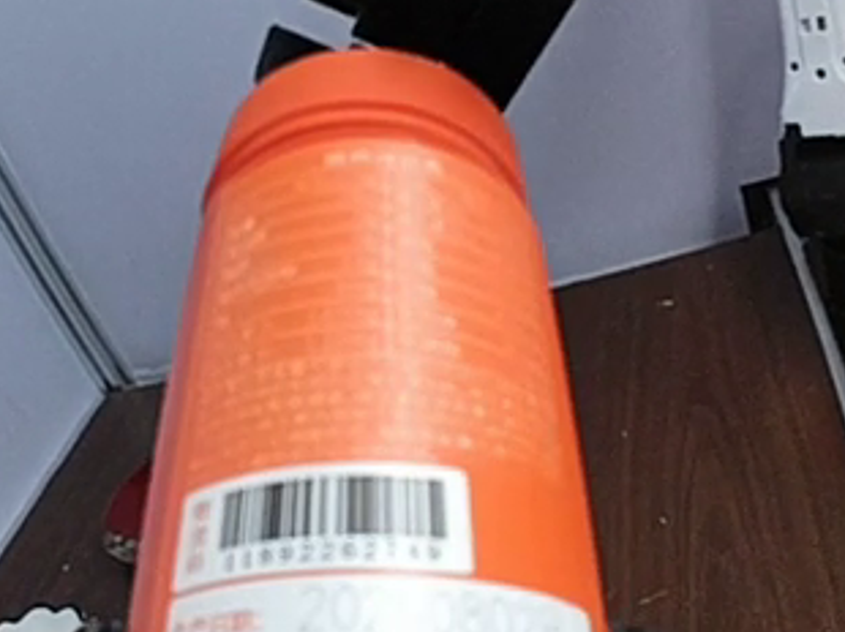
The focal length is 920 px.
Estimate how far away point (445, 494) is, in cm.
8.0
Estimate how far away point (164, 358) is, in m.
1.02
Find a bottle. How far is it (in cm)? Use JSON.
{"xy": [369, 627], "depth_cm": 7.0}
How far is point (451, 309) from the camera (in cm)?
9.7
